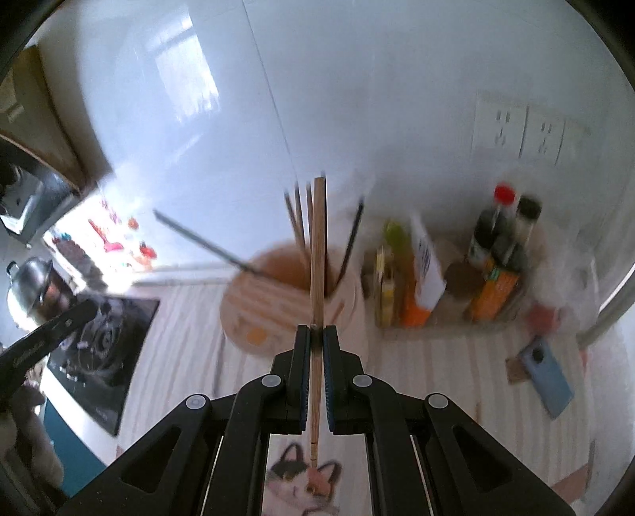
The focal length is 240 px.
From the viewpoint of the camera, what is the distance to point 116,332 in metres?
0.452

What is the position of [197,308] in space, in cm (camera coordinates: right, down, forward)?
(-27.2, 8.6, 50.3)

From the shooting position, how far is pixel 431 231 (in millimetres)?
362

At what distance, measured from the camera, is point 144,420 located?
339mm

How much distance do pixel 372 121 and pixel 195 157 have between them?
25.1 centimetres

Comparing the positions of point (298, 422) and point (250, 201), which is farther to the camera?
point (250, 201)

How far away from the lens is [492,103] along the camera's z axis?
0.186 meters

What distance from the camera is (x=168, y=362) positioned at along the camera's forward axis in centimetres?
42.6

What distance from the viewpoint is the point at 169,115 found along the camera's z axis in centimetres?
24.1

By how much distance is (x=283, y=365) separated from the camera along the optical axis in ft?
0.303

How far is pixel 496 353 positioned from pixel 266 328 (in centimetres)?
36.6

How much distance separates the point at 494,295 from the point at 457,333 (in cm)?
9.3

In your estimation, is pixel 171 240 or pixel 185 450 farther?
pixel 171 240

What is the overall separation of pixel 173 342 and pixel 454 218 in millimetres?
597

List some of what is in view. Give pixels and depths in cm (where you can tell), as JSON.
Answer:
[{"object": "black gas stove", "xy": [107, 337]}, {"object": "tan utensil holder", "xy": [273, 294], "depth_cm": 23.5}, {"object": "blue phone", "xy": [545, 377]}, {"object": "light wooden chopstick", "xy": [318, 254], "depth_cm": 12.2}]

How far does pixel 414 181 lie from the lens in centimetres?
30.1

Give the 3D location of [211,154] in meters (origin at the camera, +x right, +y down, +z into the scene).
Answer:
(-0.152, -0.165, 0.297)
